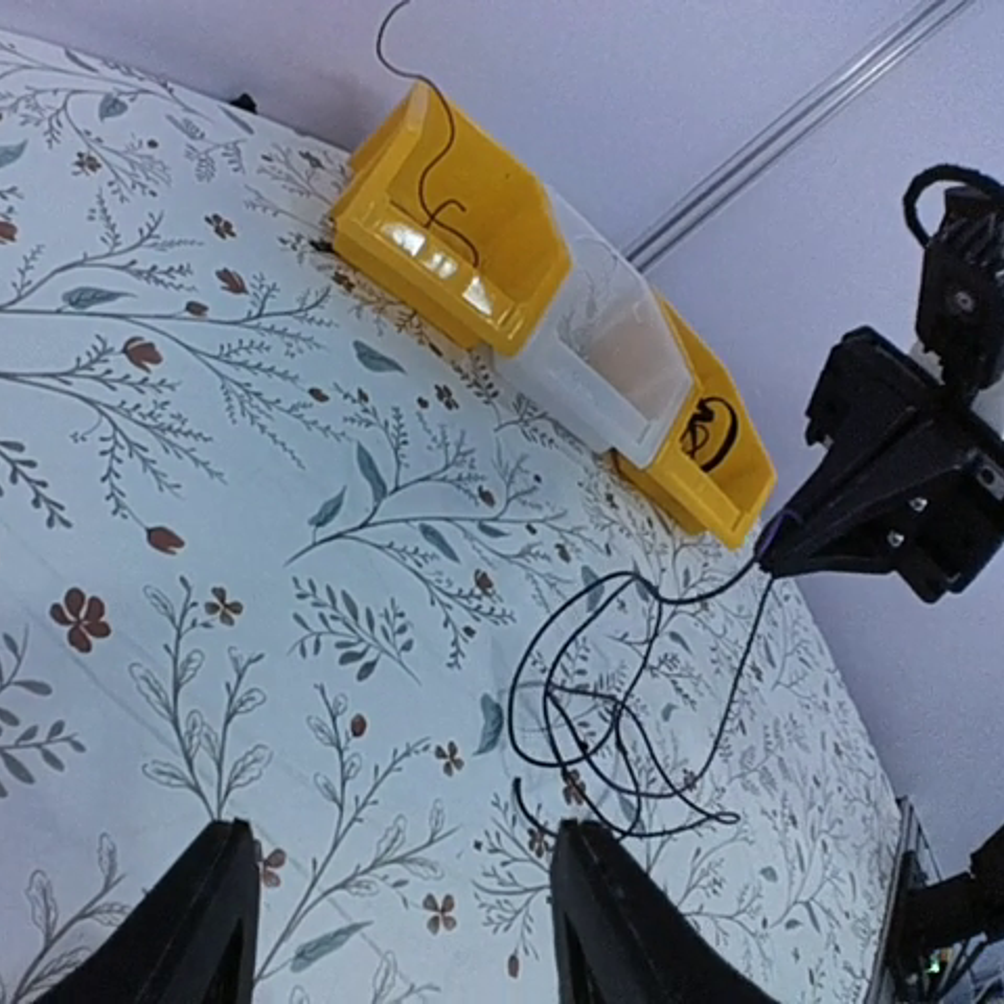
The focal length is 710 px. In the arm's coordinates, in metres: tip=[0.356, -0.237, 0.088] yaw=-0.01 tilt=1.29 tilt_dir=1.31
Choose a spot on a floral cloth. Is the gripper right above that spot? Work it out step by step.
Floral cloth: pixel (143, 538)
Spot straight below the gripper: (163, 907)
Gap right in the picture ~ -0.025 m
Gap up in the picture ~ 0.100 m
Picture right, in the arm's axes = (cos(yaw), sin(yaw)) = (cos(-0.01), sin(-0.01)) = (1.000, -0.010)
Picture up, in the arm's axes = (-sin(yaw), cos(yaw)) = (0.010, 1.000)
Move = gap right * picture right + gap up * picture up = -0.025 * (1.000, -0.010) + 0.100 * (0.010, 1.000) = (-0.024, 0.100) m
New position = tip + move = (0.356, -0.237) + (-0.024, 0.100) = (0.332, -0.137) m
Distance to move = sqrt((-0.024)**2 + 0.100**2) = 0.103 m
Lined up (within 0.02 m)? 0.103 >= 0.02, so no
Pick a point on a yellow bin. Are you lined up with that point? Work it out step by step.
Yellow bin: pixel (490, 302)
Spot straight below the gripper: (163, 907)
Gap right in the picture ~ 0.098 m
Gap up in the picture ~ 0.301 m
Picture right, in the arm's axes = (cos(yaw), sin(yaw)) = (cos(-0.01), sin(-0.01)) = (1.000, -0.010)
Picture up, in the arm's axes = (-sin(yaw), cos(yaw)) = (0.010, 1.000)
Move = gap right * picture right + gap up * picture up = 0.098 * (1.000, -0.010) + 0.301 * (0.010, 1.000) = (0.101, 0.300) m
New position = tip + move = (0.356, -0.237) + (0.101, 0.300) = (0.457, 0.063) m
Distance to move = sqrt(0.101**2 + 0.300**2) = 0.317 m
Lined up (within 0.02 m)? 0.317 >= 0.02, so no
